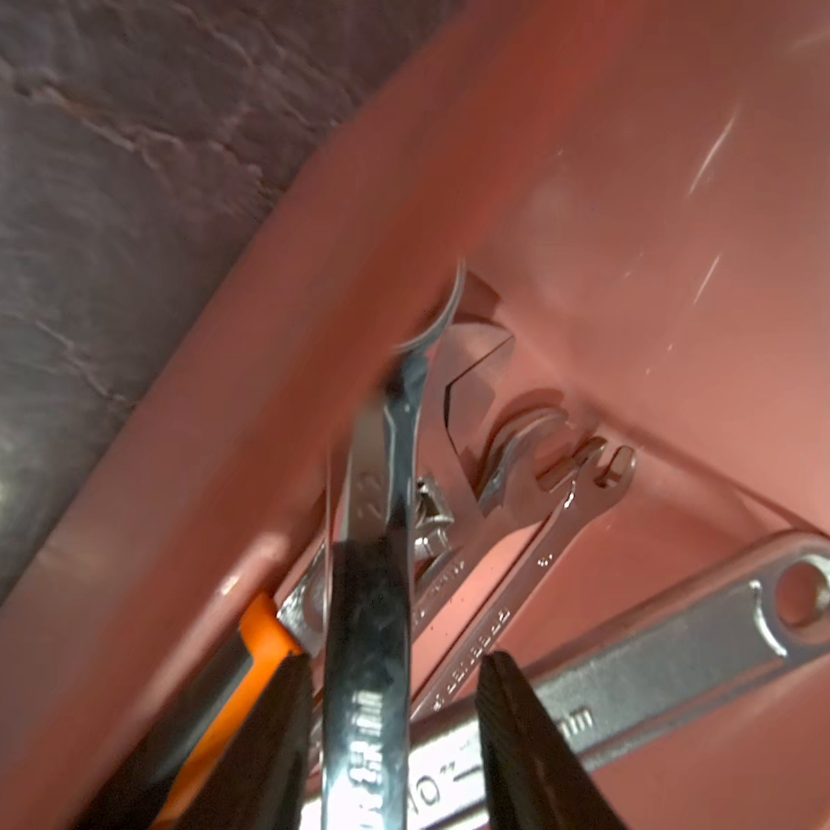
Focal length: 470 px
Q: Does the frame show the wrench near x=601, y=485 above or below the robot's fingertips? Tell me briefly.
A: The wrench near x=601, y=485 appears above the robot's fingertips in the frame.
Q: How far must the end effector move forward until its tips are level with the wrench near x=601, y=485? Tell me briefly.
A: About 5.9cm along the axis.
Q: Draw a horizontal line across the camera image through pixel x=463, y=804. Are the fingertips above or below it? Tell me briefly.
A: In the camera image, the fingertips are above pixel x=463, y=804.
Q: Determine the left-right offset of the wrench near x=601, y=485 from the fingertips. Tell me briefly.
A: From here, 6.5cm to the right.
